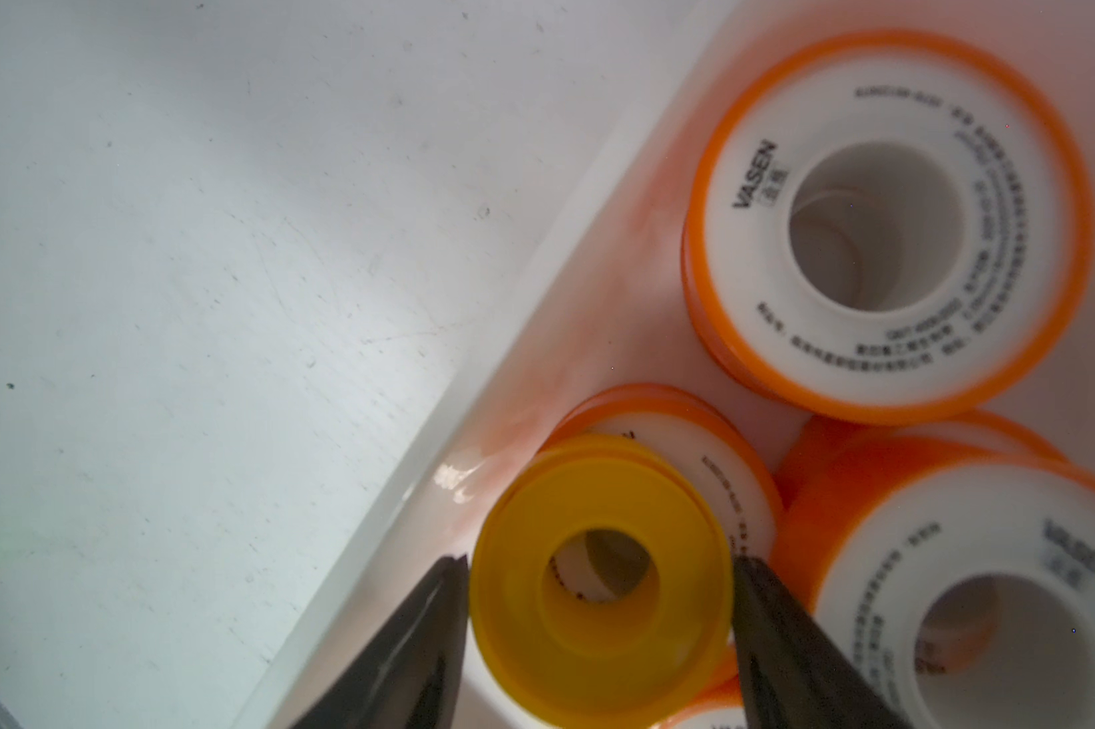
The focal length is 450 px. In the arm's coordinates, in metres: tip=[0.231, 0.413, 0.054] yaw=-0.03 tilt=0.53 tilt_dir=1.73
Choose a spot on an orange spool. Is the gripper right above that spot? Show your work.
Orange spool: pixel (728, 475)
Spot straight below the gripper: (608, 508)
Error right in the image: about 0.030 m
Error up in the image: about 0.020 m
Image right, in the arm's axes = (cos(yaw), sin(yaw)) = (cos(-0.03), sin(-0.03)) = (1.000, -0.030)
Image up, in the arm's axes = (-sin(yaw), cos(yaw)) = (0.030, 1.000)
Move = error right * image right + error up * image up = 0.030 * (1.000, -0.030) + 0.020 * (0.030, 1.000) = (0.031, 0.019) m
New position = tip + move = (0.231, 0.413) + (0.031, 0.019) = (0.262, 0.432) m
Distance to move = sqrt(0.031^2 + 0.019^2) = 0.036 m
Lined up (within 0.02 m)? 0.036 >= 0.02, so no
